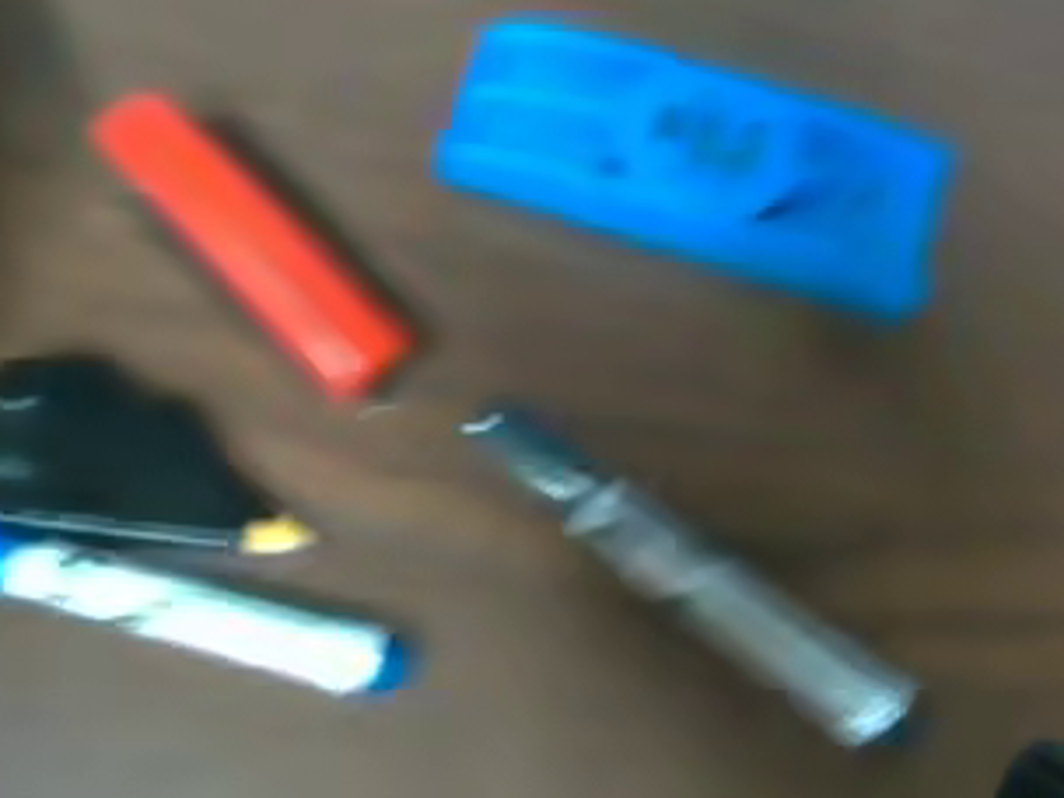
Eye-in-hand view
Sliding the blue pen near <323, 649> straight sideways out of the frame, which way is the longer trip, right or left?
right
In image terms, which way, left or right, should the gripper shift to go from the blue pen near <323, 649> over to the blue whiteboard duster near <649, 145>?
right
